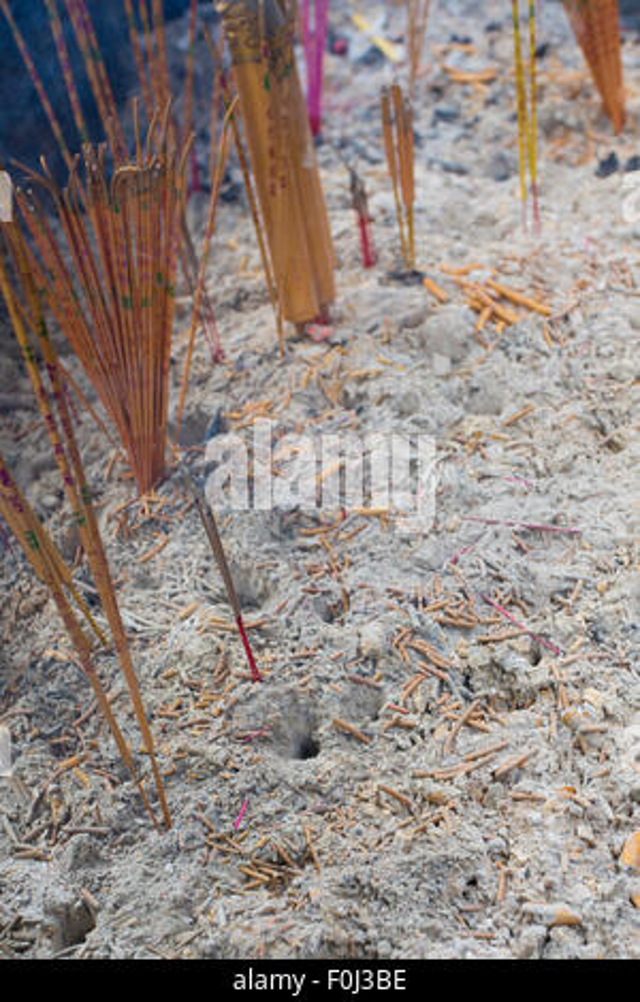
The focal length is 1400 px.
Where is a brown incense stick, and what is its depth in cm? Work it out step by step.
Position in the image: (400, 165)
Edges: (393, 84), (410, 269)
Apparent span = sqrt((410 - 393)^2 + (269 - 84)^2) = 186 px
True span ≈ 12.2 cm
Depth = focal length * true span / apparent span = 1400 * 12.2 / 186 = 91.8 cm
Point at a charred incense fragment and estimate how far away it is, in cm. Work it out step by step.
Position in the image: (222, 568)
Edges: (184, 467), (261, 681)
Apparent span = sqrt((261 - 184)^2 + (681 - 467)^2) = 227 px
True span ≈ 11.1 cm
Depth = focal length * true span / apparent span = 1400 * 11.1 / 227 = 68.5 cm
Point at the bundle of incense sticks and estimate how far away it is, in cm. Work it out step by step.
Position in the image: (118, 282)
Edges: (101, 150), (144, 491)
Apparent span = sqrt((144 - 101)^2 + (491 - 150)^2) = 344 px
True span ≈ 19.1 cm
Depth = focal length * true span / apparent span = 1400 * 19.1 / 344 = 77.7 cm
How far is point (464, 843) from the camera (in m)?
0.646
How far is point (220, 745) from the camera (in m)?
0.699
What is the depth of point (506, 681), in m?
0.709
